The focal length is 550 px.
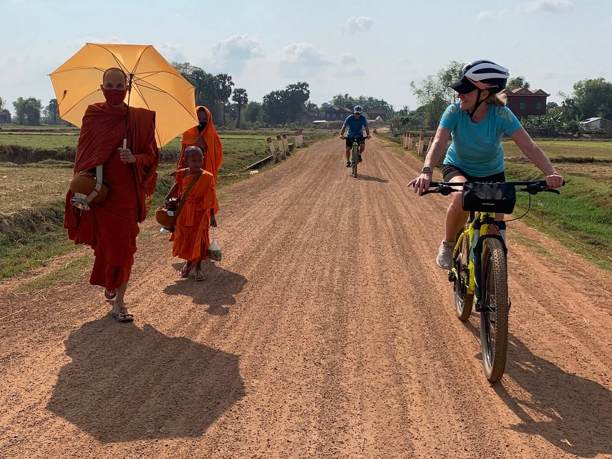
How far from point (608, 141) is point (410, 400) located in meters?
60.4

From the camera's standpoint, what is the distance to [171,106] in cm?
561

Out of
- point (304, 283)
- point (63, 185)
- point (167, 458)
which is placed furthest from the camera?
point (63, 185)

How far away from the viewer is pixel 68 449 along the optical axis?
9.90 ft

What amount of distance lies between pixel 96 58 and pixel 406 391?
4.12 meters

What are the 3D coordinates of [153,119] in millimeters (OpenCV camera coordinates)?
(-1434, -1034, 5134)

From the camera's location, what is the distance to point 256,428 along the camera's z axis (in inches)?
131

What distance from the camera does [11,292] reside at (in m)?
5.81

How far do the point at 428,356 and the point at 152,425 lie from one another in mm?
2227

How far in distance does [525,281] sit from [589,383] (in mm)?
2626

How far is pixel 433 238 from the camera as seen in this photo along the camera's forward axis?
8.70 metres

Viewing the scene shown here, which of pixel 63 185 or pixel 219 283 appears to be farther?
pixel 63 185

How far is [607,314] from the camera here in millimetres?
5511

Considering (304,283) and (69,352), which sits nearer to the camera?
(69,352)

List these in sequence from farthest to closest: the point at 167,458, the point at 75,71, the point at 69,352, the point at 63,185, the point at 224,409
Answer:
the point at 63,185
the point at 75,71
the point at 69,352
the point at 224,409
the point at 167,458

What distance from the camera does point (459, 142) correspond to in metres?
4.70

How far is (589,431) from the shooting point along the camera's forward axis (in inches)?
135

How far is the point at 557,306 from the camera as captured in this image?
5.74 metres

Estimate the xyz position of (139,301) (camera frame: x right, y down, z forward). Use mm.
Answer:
(-1705, 740, 5572)

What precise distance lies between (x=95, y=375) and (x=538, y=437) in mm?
2978

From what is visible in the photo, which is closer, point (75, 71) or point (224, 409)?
point (224, 409)

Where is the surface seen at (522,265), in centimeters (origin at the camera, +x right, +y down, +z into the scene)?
(279, 47, 732)

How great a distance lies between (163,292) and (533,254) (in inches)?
204
